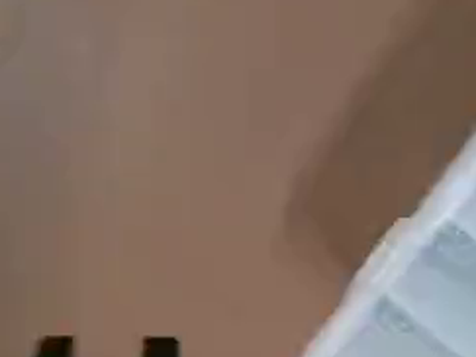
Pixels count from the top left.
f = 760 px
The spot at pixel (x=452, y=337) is 4.2 inches above the table.
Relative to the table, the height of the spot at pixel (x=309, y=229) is 0.0 inches.
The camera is 19.7 inches above the table.
